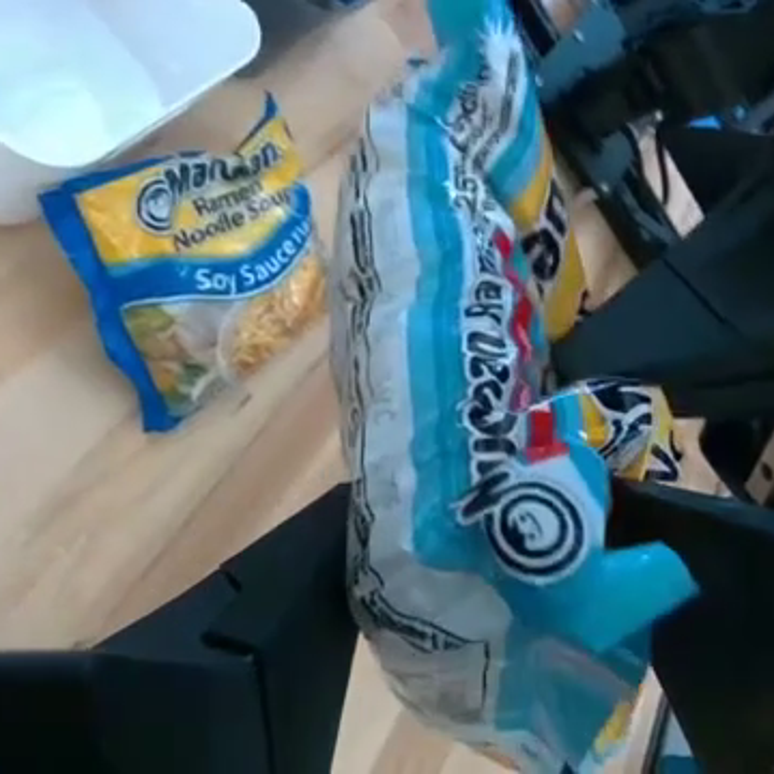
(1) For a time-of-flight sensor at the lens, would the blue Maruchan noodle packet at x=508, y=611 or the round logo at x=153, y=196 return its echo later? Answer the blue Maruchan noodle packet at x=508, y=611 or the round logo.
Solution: The round logo
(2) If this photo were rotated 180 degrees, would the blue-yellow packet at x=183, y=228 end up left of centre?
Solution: No
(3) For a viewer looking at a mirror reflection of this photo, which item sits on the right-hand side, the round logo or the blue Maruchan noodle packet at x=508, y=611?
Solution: The round logo
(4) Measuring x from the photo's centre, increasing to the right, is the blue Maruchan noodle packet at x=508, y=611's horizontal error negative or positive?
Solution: Positive
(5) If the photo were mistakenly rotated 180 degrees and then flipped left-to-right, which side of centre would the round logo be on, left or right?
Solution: Left
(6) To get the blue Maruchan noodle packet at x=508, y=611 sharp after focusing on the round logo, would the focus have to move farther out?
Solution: No
